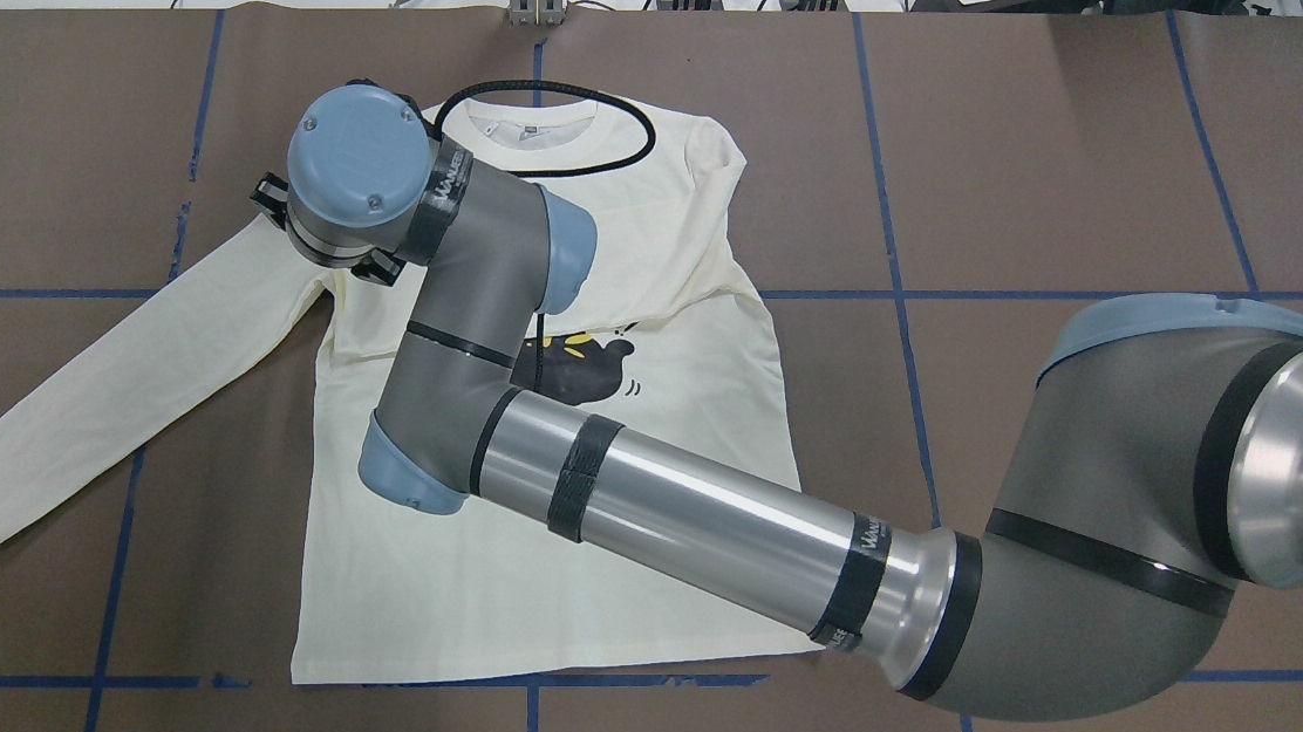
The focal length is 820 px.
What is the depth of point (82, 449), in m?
0.83
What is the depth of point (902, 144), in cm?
97.9
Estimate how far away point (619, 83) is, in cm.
101.0
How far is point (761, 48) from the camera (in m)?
1.03
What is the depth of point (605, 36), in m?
1.03
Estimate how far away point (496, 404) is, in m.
0.50
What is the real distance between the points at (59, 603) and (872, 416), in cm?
82.4
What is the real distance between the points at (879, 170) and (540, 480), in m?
0.69
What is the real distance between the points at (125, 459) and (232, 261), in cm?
23.9
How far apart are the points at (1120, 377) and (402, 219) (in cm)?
39.6
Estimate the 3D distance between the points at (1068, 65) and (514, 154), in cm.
70.3
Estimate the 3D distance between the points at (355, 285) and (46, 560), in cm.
40.3
